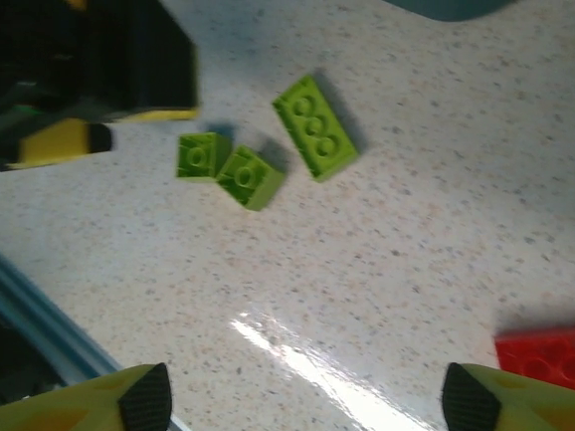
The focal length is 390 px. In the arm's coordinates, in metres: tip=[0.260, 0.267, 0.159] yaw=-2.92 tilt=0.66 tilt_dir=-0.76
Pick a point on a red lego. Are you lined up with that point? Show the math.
Red lego: pixel (574, 358)
Spot straight below the gripper: (406, 315)
Error right in the picture ~ 0.079 m
Error up in the picture ~ -0.015 m
Picture right, in the arm's axes = (cos(yaw), sin(yaw)) = (cos(-2.92), sin(-2.92)) = (-0.976, -0.220)
Picture up, in the arm's axes = (-sin(yaw), cos(yaw)) = (0.220, -0.976)
Move = error right * picture right + error up * picture up = 0.079 * (-0.976, -0.220) + (-0.015) * (0.220, -0.976) = (-0.080, -0.003) m
Target = tip + move = (0.260, 0.267) + (-0.080, -0.003) = (0.180, 0.264) m
Length of the move = sqrt((-0.080)**2 + (-0.003)**2) = 0.080 m
Lined up (within 0.02 m)? 0.080 >= 0.02, so no
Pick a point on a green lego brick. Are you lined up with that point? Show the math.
Green lego brick: pixel (315, 130)
Spot straight below the gripper: (406, 315)
Error right in the picture ~ -0.052 m
Error up in the picture ~ 0.116 m
Picture right, in the arm's axes = (cos(yaw), sin(yaw)) = (cos(-2.92), sin(-2.92)) = (-0.976, -0.220)
Picture up, in the arm's axes = (-sin(yaw), cos(yaw)) = (0.220, -0.976)
Move = error right * picture right + error up * picture up = -0.052 * (-0.976, -0.220) + 0.116 * (0.220, -0.976) = (0.076, -0.102) m
Target = tip + move = (0.260, 0.267) + (0.076, -0.102) = (0.336, 0.165) m
Length of the move = sqrt(0.076**2 + (-0.102)**2) = 0.127 m
Lined up (within 0.02 m)? 0.127 >= 0.02, so no
